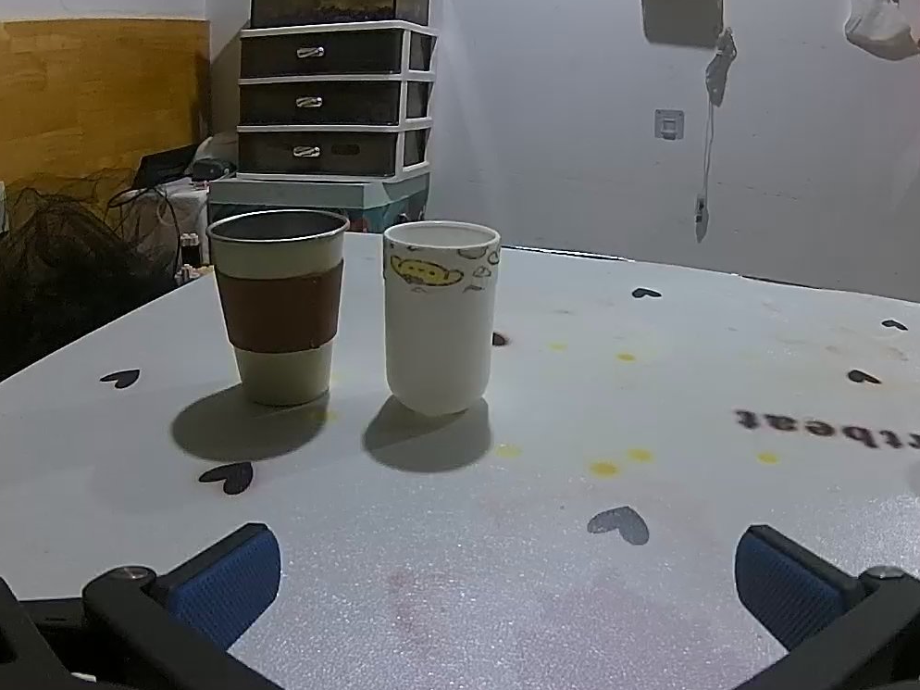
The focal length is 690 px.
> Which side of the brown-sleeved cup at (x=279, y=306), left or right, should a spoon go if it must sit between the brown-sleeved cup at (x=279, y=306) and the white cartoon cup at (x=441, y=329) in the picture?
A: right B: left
A
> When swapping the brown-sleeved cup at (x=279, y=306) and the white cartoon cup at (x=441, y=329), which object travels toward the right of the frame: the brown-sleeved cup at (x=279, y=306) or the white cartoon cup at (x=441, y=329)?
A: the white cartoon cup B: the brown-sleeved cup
B
